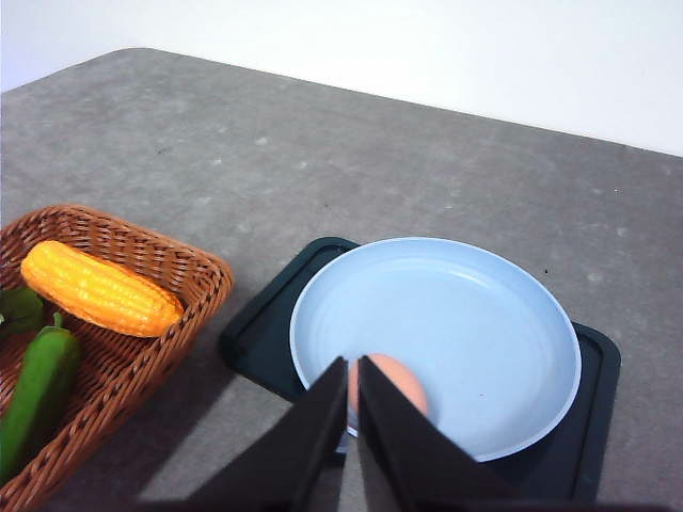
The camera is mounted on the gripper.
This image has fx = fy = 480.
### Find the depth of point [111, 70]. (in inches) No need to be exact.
Maybe 31 inches.

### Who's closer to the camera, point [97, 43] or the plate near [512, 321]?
Looks like the plate near [512, 321].

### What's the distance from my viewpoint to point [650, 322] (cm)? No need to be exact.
Roughly 39 centimeters from the viewpoint.

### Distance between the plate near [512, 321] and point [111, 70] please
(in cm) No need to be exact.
About 75 centimeters apart.

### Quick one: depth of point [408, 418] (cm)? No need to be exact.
About 9 centimeters from the camera.

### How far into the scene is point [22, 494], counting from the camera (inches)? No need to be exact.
Somewhere near 9 inches.

